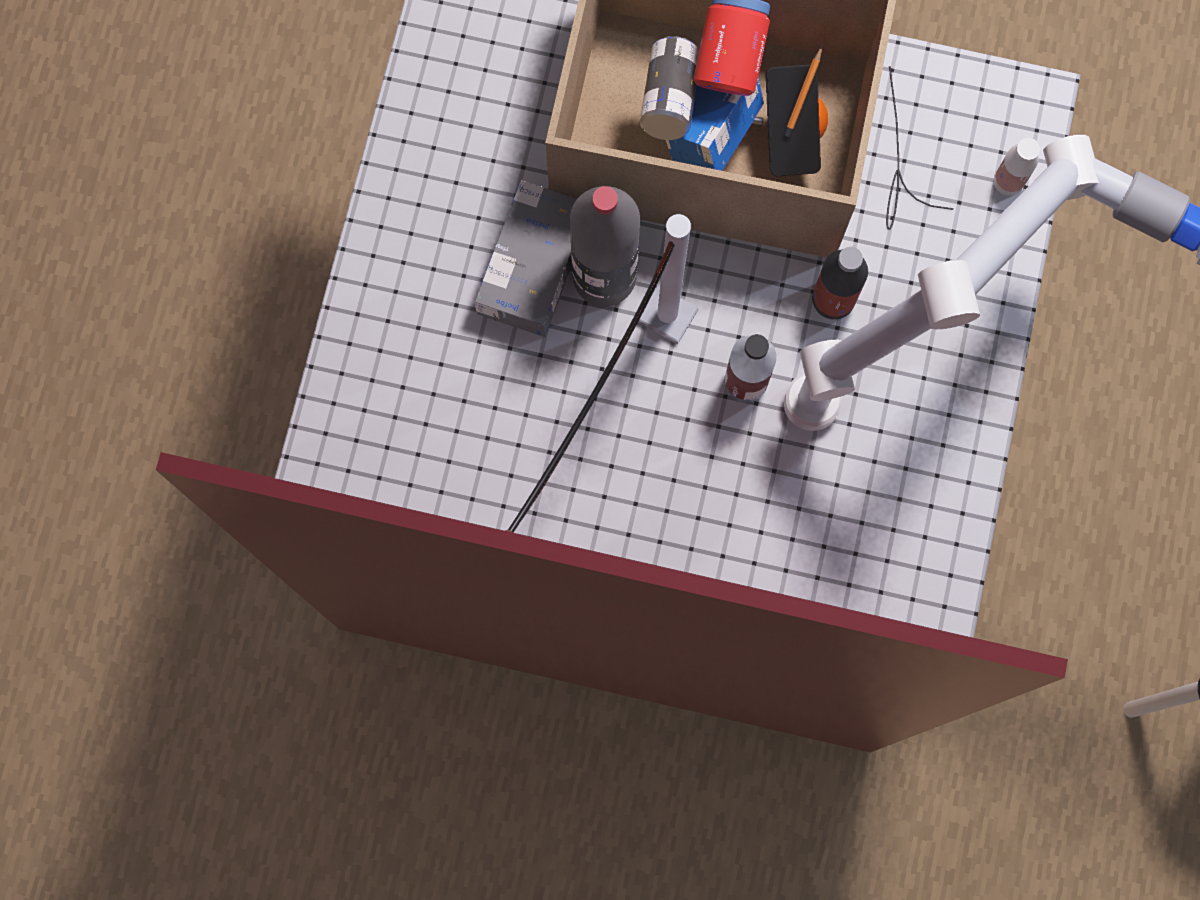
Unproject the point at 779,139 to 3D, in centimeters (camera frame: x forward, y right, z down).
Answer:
(254.4, 24.1, -41.7)

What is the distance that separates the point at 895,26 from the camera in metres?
3.639

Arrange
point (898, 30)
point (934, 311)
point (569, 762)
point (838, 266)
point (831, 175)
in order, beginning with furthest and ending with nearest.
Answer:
point (898, 30) > point (569, 762) > point (831, 175) > point (838, 266) > point (934, 311)

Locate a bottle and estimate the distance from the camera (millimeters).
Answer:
(840, 283), 2445 millimeters

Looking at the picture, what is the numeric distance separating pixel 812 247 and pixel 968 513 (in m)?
0.415

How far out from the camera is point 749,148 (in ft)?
8.623

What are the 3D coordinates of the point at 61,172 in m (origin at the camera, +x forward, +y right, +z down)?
(3.577, -1.016, -0.524)

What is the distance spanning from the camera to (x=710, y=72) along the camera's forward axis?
95.03 inches

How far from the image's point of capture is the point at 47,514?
11.285 feet

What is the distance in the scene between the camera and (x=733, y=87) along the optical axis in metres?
2.413

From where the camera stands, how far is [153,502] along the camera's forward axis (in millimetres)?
3444

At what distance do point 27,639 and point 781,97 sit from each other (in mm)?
1732

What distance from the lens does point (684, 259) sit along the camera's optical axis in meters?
2.309

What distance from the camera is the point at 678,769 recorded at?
3.344 metres

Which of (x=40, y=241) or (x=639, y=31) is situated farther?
(x=40, y=241)

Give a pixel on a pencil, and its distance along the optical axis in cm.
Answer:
(803, 94), 251.4 cm

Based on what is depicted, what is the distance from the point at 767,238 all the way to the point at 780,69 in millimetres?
226

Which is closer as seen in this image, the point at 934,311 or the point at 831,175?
the point at 934,311

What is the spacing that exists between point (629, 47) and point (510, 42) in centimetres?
16.8
